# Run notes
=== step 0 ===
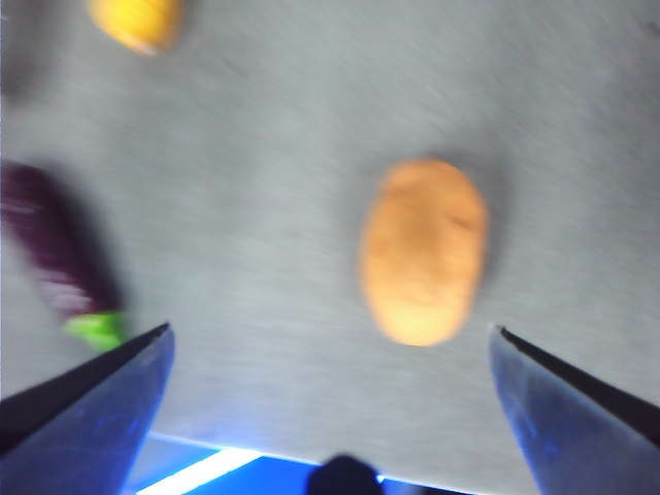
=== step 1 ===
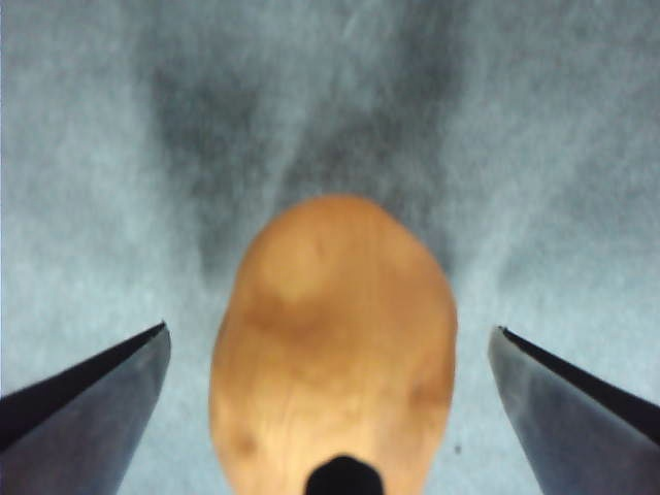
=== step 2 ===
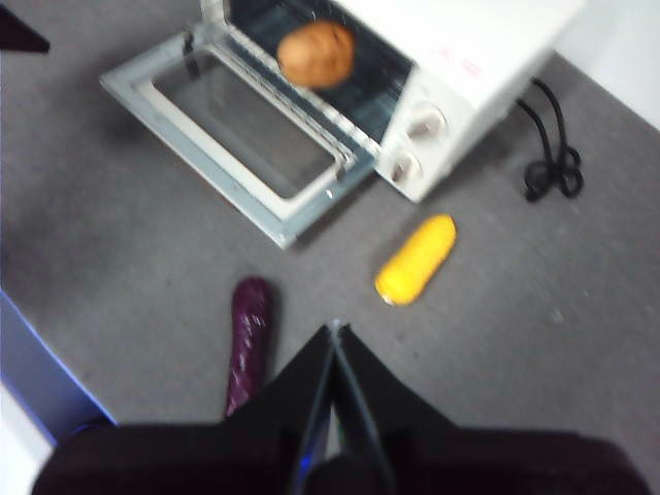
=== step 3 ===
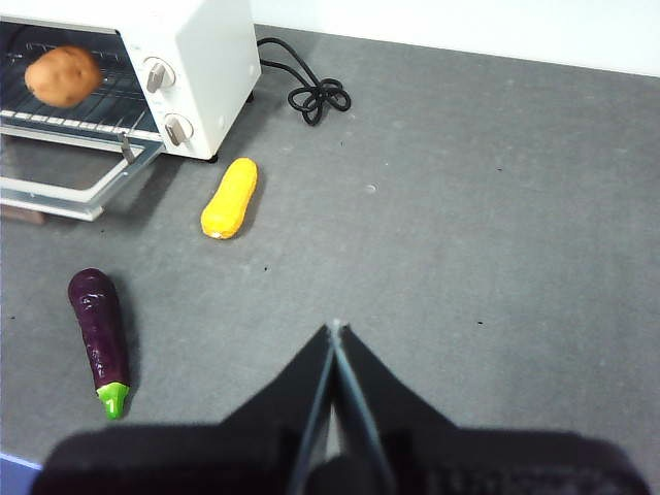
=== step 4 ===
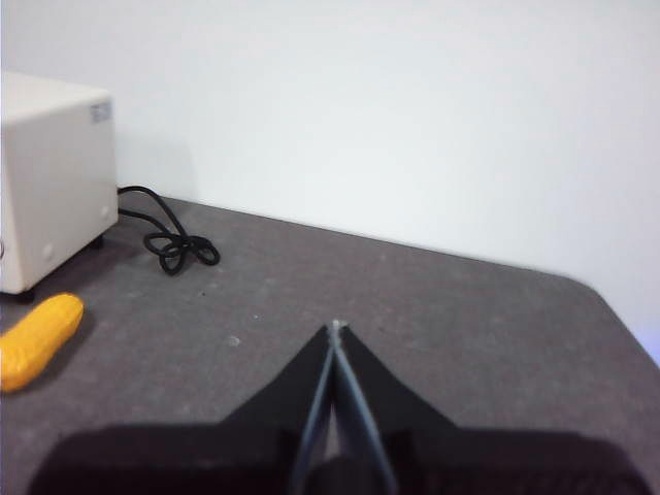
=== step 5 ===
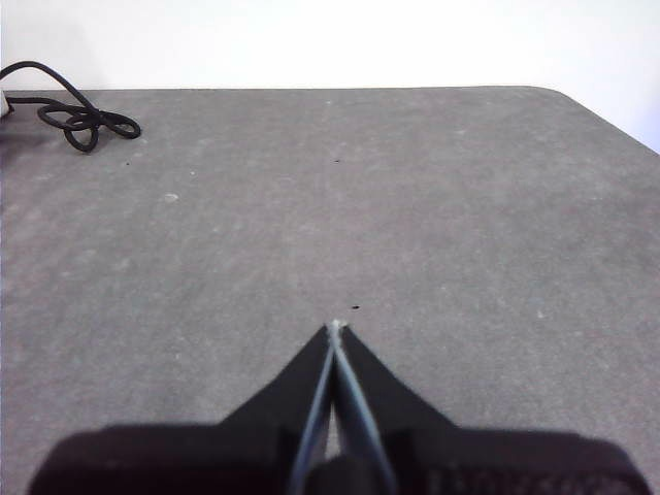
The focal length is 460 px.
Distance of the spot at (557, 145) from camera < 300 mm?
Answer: No
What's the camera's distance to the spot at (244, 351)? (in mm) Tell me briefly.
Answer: The spot at (244, 351) sits 280 mm from the camera.
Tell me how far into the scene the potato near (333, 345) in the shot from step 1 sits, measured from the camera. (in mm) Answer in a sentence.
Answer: The depth of the potato near (333, 345) in the shot from step 1 is 93 mm.
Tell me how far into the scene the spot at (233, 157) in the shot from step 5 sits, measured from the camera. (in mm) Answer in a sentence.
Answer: The spot at (233, 157) in the shot from step 5 lies at roughly 512 mm from the camera.
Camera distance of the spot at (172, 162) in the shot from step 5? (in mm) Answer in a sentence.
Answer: The spot at (172, 162) in the shot from step 5 appears at a camera distance of 498 mm.
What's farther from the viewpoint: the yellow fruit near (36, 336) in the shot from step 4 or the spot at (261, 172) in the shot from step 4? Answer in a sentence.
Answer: Between the yellow fruit near (36, 336) in the shot from step 4 and the spot at (261, 172) in the shot from step 4, the one lying at greater depth is the spot at (261, 172) in the shot from step 4.
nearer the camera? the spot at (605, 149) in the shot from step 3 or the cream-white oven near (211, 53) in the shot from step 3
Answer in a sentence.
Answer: Between the spot at (605, 149) in the shot from step 3 and the cream-white oven near (211, 53) in the shot from step 3, the one closer to the camera is the cream-white oven near (211, 53) in the shot from step 3.
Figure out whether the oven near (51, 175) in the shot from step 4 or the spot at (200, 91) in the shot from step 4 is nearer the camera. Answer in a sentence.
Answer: Between the oven near (51, 175) in the shot from step 4 and the spot at (200, 91) in the shot from step 4, the nearer to the camera turns out to be the oven near (51, 175) in the shot from step 4.
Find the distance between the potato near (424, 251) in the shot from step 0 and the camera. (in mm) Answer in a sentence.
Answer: Relative to the camera, the potato near (424, 251) in the shot from step 0 sits at a depth of 215 mm.
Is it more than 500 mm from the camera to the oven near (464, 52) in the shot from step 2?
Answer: No
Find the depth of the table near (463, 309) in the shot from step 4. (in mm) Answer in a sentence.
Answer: From the lens, the table near (463, 309) in the shot from step 4 is about 648 mm away.
